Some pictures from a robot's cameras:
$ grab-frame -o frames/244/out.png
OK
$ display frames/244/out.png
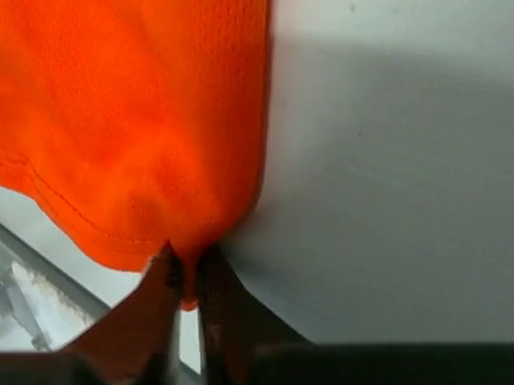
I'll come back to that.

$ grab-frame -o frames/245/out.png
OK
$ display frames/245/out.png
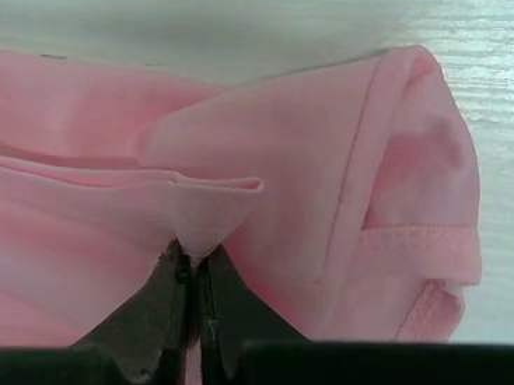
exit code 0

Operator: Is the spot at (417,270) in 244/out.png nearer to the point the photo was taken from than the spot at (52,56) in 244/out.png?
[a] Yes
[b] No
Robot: a
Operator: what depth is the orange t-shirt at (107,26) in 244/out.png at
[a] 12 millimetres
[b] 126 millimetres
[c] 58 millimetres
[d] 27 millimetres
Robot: b
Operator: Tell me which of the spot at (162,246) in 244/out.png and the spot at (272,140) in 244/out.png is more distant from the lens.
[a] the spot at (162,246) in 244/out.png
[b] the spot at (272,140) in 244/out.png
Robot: a
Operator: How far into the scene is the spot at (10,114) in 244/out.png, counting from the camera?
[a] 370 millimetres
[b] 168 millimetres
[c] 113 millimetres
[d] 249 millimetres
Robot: b
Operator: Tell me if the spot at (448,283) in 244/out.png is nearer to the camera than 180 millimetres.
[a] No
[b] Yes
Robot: b
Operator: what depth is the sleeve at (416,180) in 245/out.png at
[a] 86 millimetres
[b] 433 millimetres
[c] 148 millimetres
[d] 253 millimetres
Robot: c
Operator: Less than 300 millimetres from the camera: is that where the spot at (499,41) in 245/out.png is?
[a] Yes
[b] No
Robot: a
